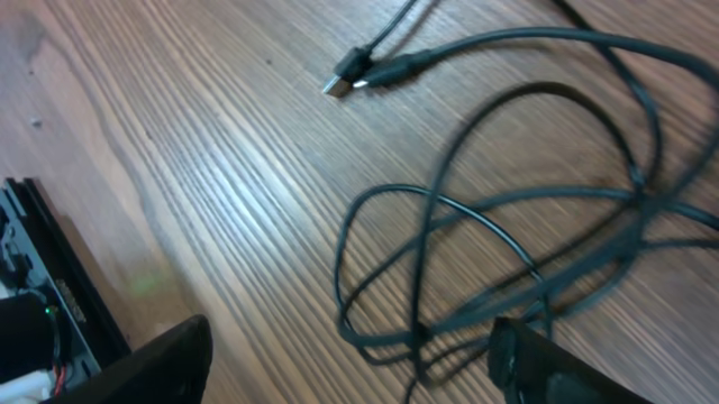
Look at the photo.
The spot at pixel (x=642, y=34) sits 5.7 in from the camera.
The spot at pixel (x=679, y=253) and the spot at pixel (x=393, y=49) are 6.1 in apart.
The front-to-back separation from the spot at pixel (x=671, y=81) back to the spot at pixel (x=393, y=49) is 1.9 in.
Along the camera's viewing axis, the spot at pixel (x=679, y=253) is 5.6 in out.
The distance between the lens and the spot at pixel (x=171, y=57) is 10.3 in.
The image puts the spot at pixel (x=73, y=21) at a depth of 12.2 in.
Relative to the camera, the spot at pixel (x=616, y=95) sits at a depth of 5.9 in.
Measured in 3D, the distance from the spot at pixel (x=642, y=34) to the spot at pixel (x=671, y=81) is 0.9 in.
